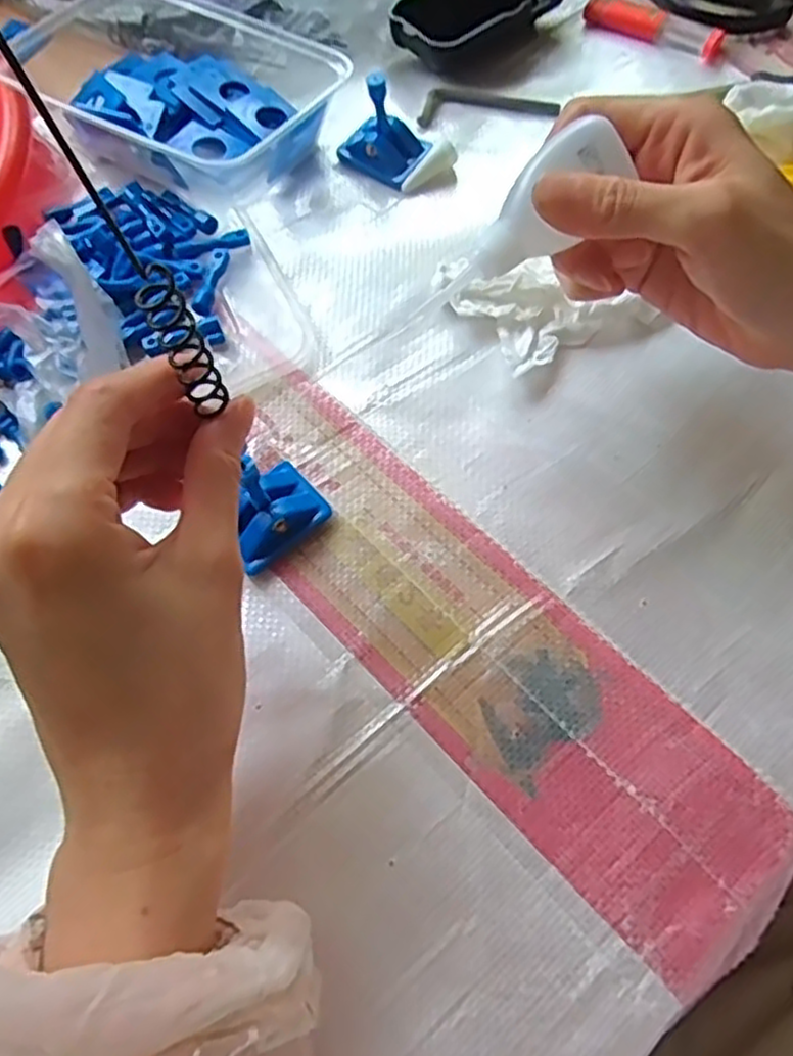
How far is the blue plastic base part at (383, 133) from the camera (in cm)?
38.3
